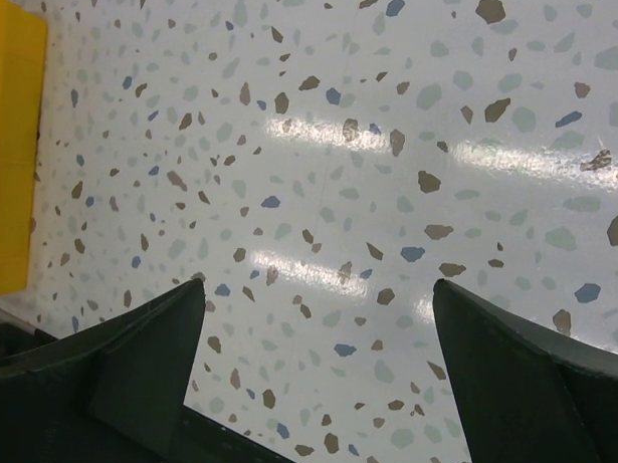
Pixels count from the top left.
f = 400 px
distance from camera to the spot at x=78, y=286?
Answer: I'd say 48.7 centimeters.
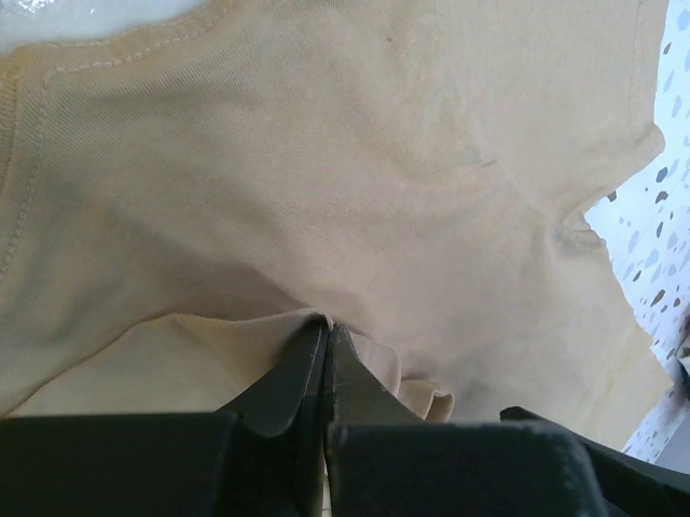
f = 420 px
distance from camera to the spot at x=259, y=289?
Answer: I'd say 16.3 centimeters.
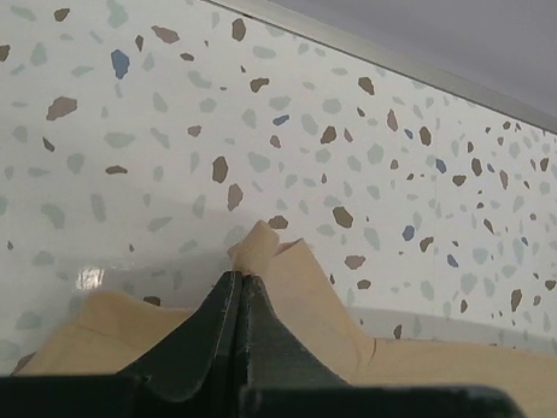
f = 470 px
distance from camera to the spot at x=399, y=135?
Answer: I'd say 43.8 centimeters.
